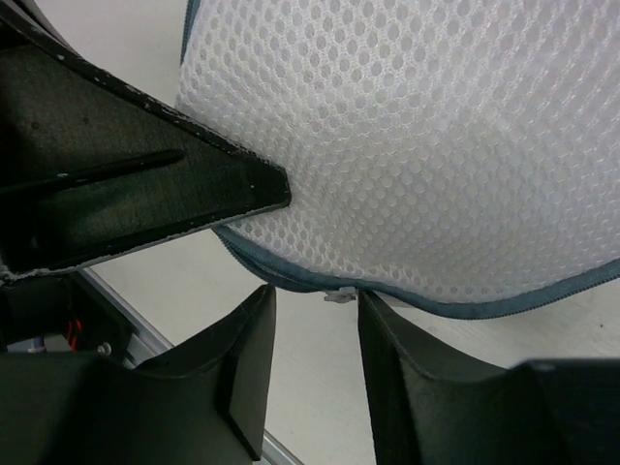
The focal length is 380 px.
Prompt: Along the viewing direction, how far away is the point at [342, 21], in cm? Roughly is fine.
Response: 10 centimeters

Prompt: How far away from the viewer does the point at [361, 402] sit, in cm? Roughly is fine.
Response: 27 centimeters

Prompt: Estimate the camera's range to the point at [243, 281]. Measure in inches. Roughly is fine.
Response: 12 inches

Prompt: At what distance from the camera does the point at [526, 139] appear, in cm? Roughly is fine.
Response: 10 centimeters

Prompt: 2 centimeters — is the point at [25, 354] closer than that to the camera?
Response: no

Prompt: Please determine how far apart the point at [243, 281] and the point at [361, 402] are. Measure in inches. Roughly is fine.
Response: 5 inches

